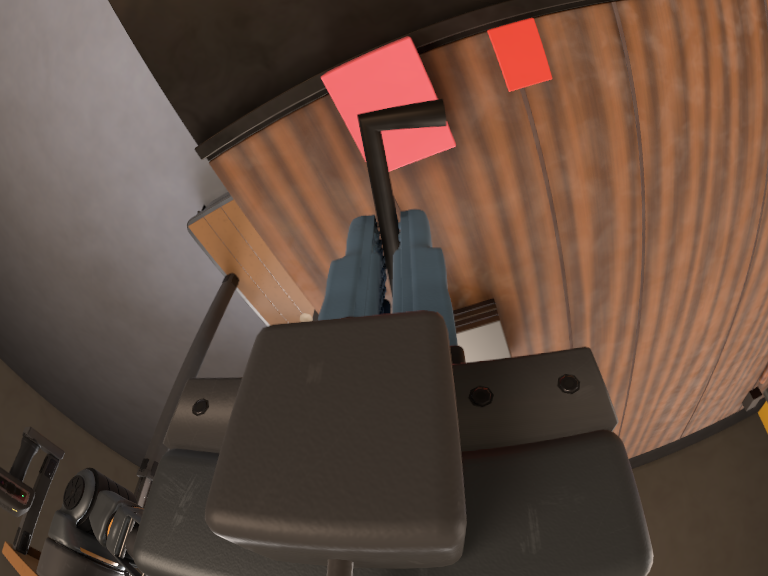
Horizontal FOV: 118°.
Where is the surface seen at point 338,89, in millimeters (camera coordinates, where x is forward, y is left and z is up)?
(343, 47, 204)

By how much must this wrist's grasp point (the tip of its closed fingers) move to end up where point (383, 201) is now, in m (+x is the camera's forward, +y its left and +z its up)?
(-0.022, 0.004, 0.012)

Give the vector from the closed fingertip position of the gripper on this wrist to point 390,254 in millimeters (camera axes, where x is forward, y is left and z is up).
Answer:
(-7, 1, -7)

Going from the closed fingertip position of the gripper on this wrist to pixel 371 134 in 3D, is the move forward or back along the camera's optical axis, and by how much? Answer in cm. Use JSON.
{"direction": "back", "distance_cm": 3.9}

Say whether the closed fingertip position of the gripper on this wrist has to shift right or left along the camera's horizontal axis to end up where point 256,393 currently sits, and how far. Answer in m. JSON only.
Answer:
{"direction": "left", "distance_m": 0.022}

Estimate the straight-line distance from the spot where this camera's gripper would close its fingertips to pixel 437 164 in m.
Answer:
0.32

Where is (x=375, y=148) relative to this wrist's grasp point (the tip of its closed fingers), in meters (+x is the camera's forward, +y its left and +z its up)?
(-0.036, 0.007, 0.028)

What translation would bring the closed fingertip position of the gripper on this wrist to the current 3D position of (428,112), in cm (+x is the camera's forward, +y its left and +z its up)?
(-4.5, -1.1, 3.7)

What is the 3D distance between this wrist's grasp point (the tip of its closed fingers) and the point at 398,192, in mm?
329

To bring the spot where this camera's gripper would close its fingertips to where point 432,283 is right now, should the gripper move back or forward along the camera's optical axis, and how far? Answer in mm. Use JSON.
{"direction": "back", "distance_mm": 48}

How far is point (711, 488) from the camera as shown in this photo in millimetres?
2564

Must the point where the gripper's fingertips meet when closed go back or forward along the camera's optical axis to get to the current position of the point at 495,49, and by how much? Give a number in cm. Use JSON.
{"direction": "forward", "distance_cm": 15.0}

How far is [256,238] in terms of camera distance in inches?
50.53

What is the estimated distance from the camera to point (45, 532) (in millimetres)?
2128

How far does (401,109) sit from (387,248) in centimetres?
5.6

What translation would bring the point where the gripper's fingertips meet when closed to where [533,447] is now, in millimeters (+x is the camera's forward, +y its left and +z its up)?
(-100, -22, -48)

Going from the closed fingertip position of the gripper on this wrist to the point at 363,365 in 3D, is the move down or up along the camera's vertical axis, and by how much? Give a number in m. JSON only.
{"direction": "down", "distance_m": 0.031}

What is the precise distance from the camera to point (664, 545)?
8.075 feet

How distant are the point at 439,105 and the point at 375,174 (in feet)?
0.11
